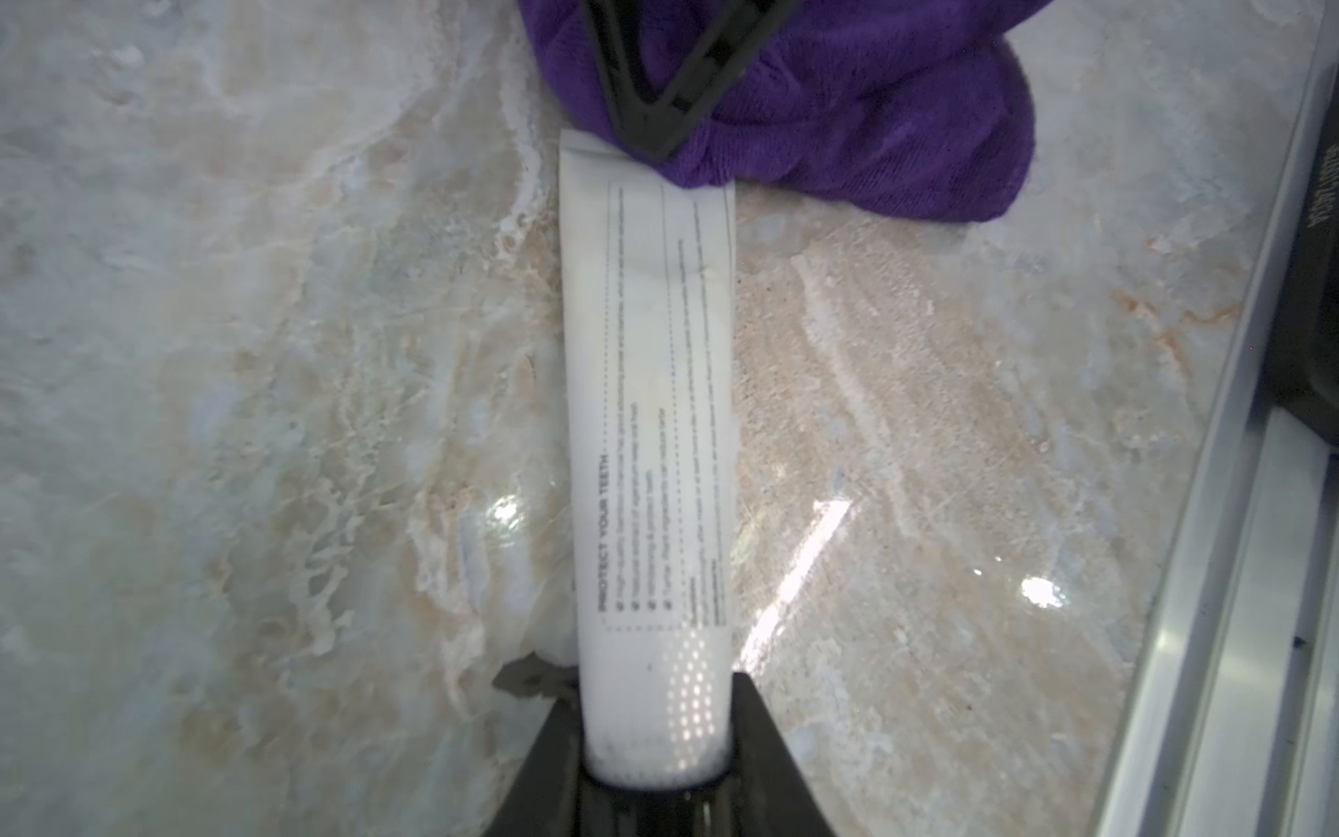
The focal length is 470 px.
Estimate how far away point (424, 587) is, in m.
0.098
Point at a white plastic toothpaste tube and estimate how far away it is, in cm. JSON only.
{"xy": [648, 234], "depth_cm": 12.1}
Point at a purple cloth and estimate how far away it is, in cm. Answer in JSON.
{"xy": [876, 111], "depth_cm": 13.0}
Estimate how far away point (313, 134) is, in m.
0.118
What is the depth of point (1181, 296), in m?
0.160
